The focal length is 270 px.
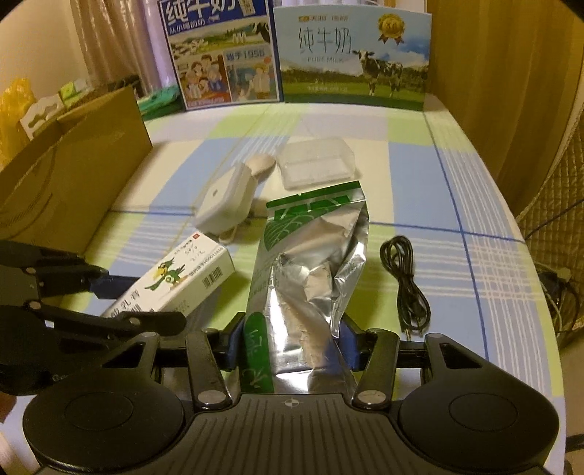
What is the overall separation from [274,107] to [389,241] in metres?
0.371

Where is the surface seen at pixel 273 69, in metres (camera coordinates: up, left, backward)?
(0.338, 0.033, -0.422)

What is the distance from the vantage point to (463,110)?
0.503m

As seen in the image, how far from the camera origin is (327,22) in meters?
0.332

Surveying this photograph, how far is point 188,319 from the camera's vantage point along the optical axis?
0.209 meters

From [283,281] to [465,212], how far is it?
245 mm

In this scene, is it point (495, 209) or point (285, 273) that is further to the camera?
point (495, 209)

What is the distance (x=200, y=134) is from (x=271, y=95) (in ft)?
0.525

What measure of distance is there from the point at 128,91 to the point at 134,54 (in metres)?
1.335

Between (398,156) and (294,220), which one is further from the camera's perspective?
(398,156)

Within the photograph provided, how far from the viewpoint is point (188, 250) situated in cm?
20.0

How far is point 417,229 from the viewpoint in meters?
0.248

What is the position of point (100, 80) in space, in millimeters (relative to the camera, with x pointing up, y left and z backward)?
(1177, 1309, -1236)

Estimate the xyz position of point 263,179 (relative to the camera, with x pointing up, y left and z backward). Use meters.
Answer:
(0.087, 0.033, -0.316)

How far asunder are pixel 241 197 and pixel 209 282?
3.22 inches

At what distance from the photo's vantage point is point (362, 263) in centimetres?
14.0

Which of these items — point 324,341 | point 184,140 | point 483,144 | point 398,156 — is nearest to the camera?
point 324,341

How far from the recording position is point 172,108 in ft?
1.668

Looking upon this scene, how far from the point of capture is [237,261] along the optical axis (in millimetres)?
243

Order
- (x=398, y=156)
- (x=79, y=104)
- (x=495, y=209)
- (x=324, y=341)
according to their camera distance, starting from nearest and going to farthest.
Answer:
1. (x=324, y=341)
2. (x=495, y=209)
3. (x=398, y=156)
4. (x=79, y=104)

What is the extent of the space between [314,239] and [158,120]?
1.851 ft

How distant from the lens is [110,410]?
0.145 ft
